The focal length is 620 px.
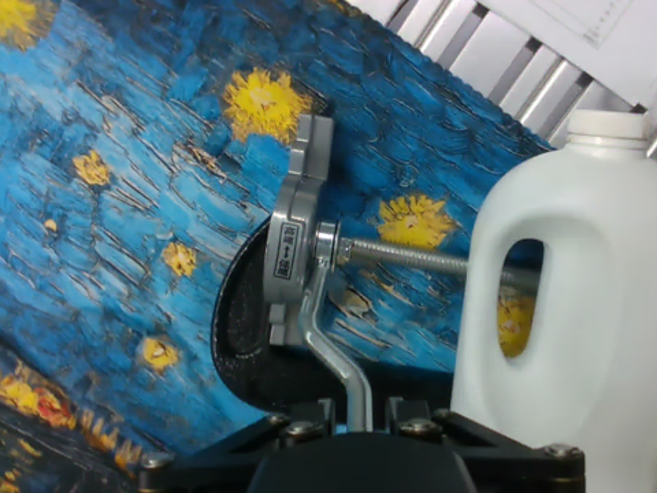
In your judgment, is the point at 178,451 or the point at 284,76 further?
the point at 178,451

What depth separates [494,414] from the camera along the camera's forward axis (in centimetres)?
32.9

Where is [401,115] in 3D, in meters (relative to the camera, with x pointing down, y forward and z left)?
(-0.084, 0.395, -0.047)

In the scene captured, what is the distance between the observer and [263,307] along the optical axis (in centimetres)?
40.9

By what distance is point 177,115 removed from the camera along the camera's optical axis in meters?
0.405

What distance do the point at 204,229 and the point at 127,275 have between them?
0.205 feet

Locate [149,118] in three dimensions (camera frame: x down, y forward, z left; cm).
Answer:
(-8.2, 40.7, 11.4)

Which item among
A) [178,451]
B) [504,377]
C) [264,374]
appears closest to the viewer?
[504,377]

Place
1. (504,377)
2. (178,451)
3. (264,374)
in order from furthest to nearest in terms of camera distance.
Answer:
(178,451) → (264,374) → (504,377)

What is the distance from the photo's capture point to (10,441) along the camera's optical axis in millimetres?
461

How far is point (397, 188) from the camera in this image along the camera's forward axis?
1.326 ft

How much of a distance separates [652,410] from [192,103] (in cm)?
32.1

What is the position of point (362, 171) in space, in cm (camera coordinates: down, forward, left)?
(-4.9, 40.4, -2.2)

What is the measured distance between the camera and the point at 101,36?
39.8cm

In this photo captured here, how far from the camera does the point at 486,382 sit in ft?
1.102

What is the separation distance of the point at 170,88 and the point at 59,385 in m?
0.219

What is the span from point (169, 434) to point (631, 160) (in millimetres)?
350

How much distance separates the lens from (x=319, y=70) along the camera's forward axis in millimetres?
393

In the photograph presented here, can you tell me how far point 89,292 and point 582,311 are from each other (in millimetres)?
316

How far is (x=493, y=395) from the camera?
0.334 m

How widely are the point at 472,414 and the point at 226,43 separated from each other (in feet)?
0.879

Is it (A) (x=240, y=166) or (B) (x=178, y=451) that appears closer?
(A) (x=240, y=166)

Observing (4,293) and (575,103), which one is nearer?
(575,103)
